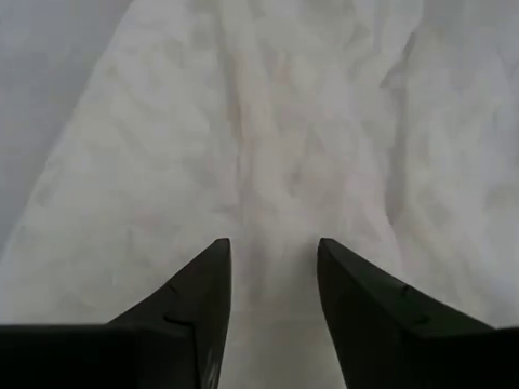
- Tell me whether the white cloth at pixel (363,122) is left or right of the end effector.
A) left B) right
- B) right
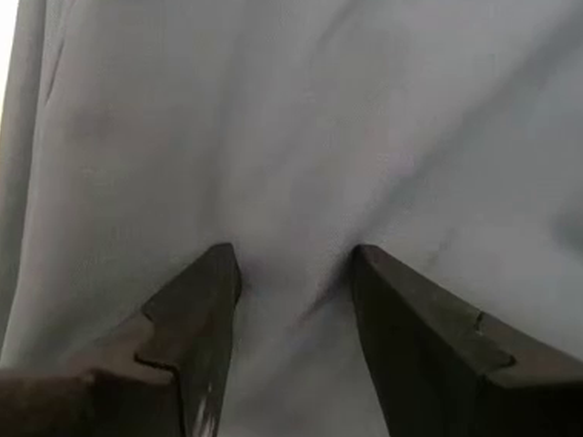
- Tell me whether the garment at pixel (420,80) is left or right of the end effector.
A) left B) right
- B) right
